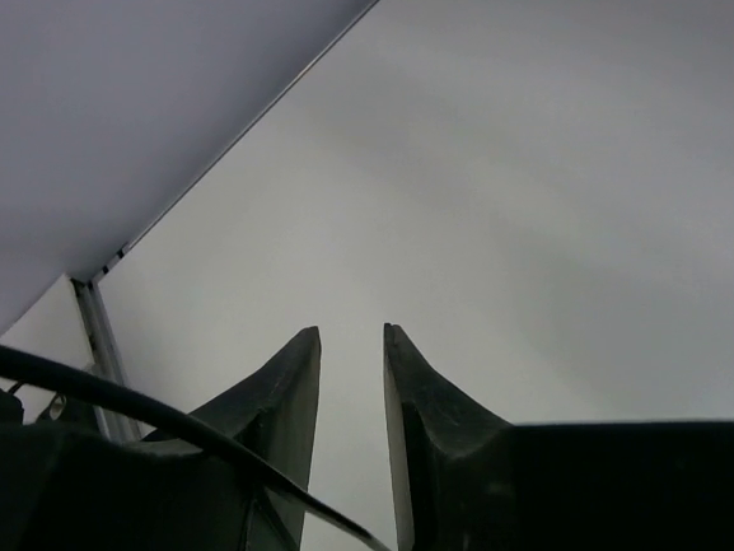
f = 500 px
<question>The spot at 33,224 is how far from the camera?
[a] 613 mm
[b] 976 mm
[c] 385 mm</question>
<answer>a</answer>
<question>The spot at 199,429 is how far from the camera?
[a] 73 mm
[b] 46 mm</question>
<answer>a</answer>
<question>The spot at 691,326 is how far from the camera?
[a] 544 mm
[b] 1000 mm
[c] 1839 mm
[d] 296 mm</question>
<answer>d</answer>
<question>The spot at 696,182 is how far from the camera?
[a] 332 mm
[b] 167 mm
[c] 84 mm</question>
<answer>a</answer>
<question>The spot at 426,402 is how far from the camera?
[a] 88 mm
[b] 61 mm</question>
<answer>a</answer>
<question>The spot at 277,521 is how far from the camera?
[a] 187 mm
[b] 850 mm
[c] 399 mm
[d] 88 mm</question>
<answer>d</answer>
